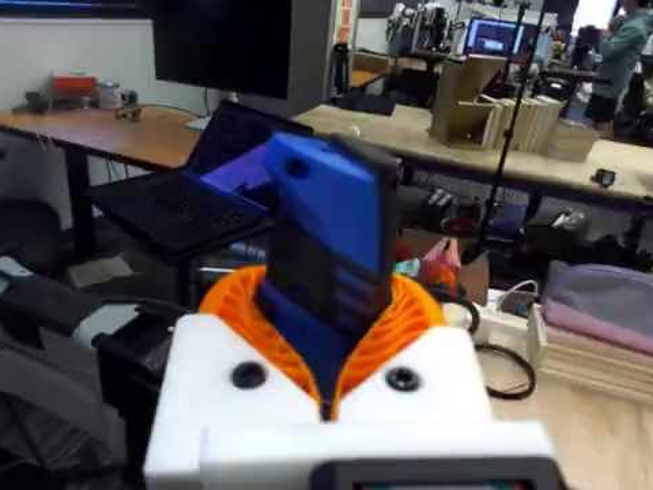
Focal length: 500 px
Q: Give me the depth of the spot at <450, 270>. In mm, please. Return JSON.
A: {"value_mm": 947}
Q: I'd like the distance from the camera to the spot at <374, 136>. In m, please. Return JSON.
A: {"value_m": 2.064}
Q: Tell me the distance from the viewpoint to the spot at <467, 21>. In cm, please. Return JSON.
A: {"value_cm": 438.5}
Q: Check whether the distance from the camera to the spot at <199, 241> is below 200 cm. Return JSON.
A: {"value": true}
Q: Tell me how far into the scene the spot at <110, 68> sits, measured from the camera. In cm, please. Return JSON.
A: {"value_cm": 211.6}
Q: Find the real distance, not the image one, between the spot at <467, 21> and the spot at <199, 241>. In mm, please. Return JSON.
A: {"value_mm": 4291}
